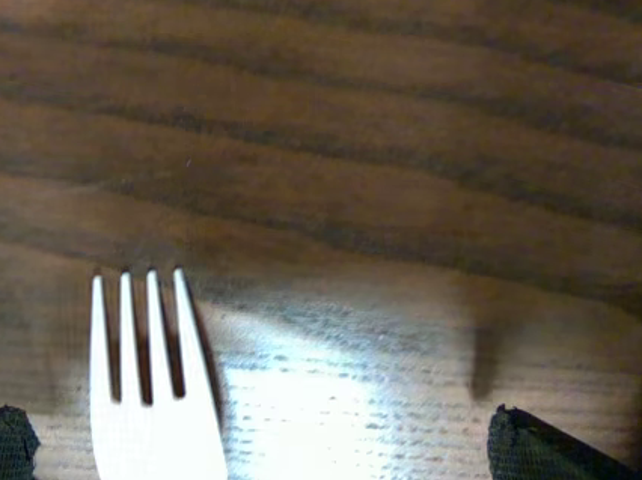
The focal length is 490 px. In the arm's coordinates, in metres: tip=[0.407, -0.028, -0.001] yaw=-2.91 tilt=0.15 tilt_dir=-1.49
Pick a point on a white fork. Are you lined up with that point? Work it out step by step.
White fork: at (155, 441)
Spot straight below the gripper: (250, 408)
Error right in the picture ~ -0.020 m
Error up in the picture ~ -0.008 m
Picture right, in the arm's axes = (cos(yaw), sin(yaw)) = (cos(-2.91), sin(-2.91)) = (-0.973, -0.230)
Picture up, in the arm's axes = (-sin(yaw), cos(yaw)) = (0.230, -0.973)
Move = error right * picture right + error up * picture up = -0.020 * (-0.973, -0.230) + (-0.008) * (0.230, -0.973) = (0.018, 0.012) m
Target = tip + move = (0.407, -0.028) + (0.018, 0.012) = (0.425, -0.016) m
Distance to move = sqrt(0.018**2 + 0.012**2) = 0.022 m
Lined up (within 0.02 m)? 0.022 >= 0.02, so no
